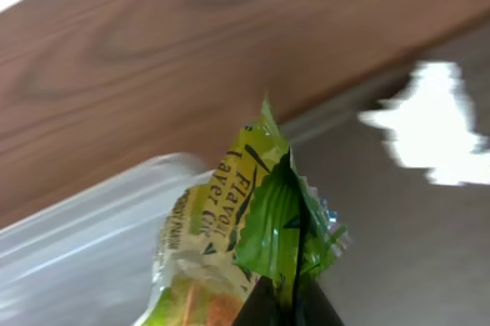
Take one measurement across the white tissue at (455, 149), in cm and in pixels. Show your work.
True span ≈ 9.4 cm
Endpoints: (405, 88), (484, 184)
Span in pixels = √((484 − 405)² + (184 − 88)²) = 124 px
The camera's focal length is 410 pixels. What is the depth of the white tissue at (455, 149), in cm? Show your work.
Distance from the camera = focal length × true span / span in pixels = 410 × 9.4 / 124 = 31.1 cm
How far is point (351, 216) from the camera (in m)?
0.312
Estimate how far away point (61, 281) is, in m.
0.345
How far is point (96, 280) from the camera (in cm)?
33.9
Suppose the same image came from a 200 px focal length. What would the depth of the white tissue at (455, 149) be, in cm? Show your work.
Distance from the camera = focal length × true span / span in pixels = 200 × 9.4 / 124 = 15.2 cm
